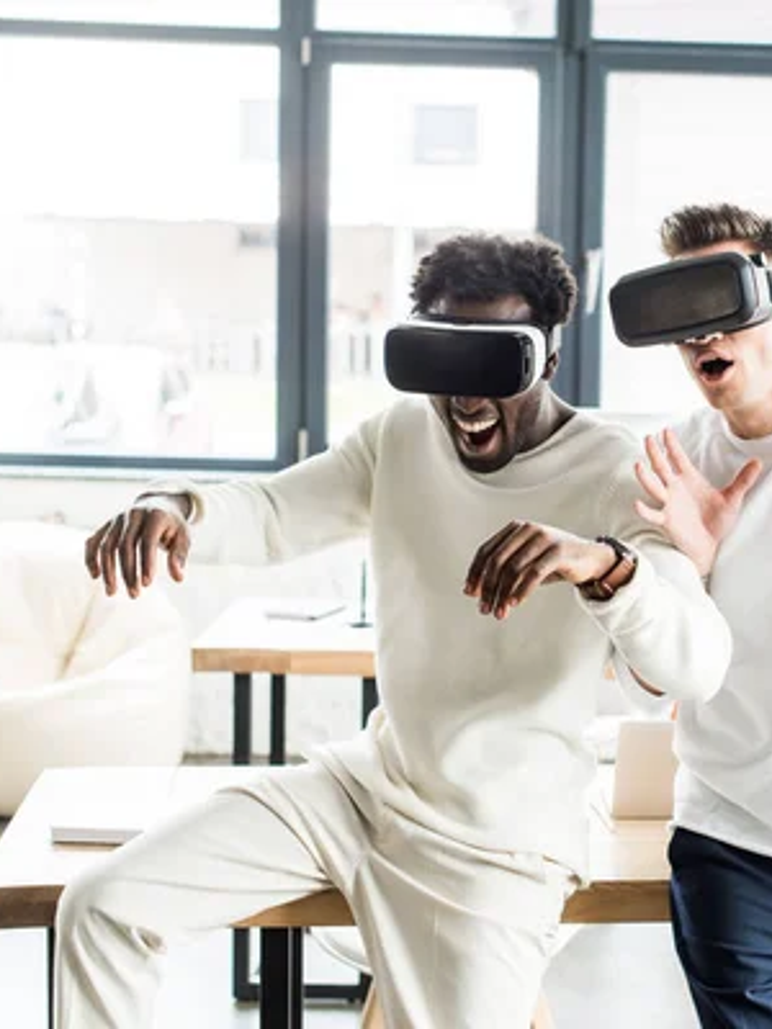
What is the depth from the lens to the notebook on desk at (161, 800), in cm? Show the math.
Opposite edges: (66, 847), (244, 765)
Actual size parallel to the image plane ≈ 26.0 cm
Apparent size = √((244 - 66)² + (847 - 765)²) = 196 px
Focal length ≈ 1730 px
Distance from the camera = focal length · actual size / apparent size = 1730 · 26.0 / 196 = 229.5 cm
